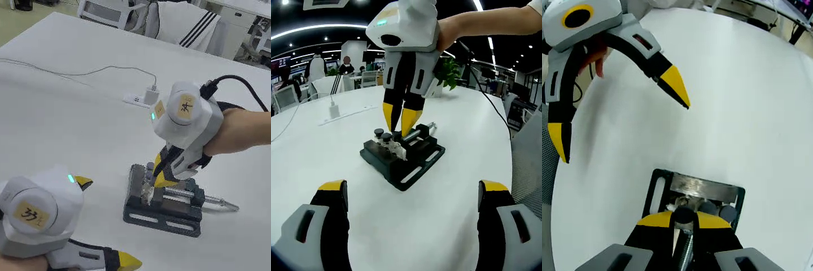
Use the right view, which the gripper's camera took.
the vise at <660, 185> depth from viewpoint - 0.194 metres
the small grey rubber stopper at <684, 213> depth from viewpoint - 0.114 metres
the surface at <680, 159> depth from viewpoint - 0.208 metres
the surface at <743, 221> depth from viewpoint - 0.179 metres
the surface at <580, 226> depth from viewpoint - 0.169 metres
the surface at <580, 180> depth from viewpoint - 0.194 metres
